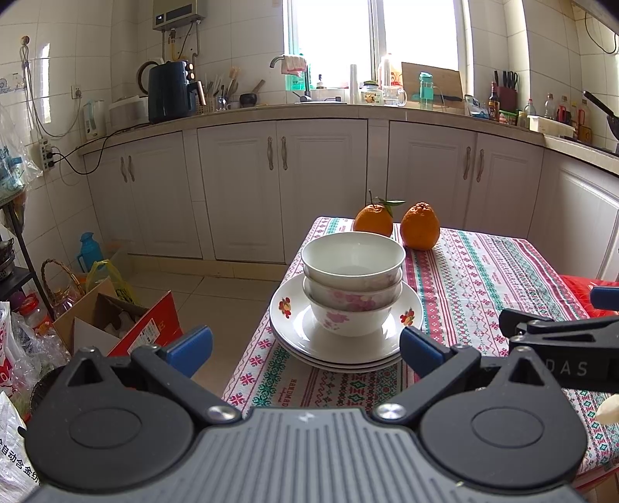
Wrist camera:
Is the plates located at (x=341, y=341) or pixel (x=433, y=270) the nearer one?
plates located at (x=341, y=341)

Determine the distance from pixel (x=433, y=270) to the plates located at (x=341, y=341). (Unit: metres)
0.262

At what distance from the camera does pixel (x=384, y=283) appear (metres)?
0.269

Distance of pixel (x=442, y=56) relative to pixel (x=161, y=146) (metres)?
1.649

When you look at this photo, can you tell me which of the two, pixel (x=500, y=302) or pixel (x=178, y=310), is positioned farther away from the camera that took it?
pixel (x=178, y=310)

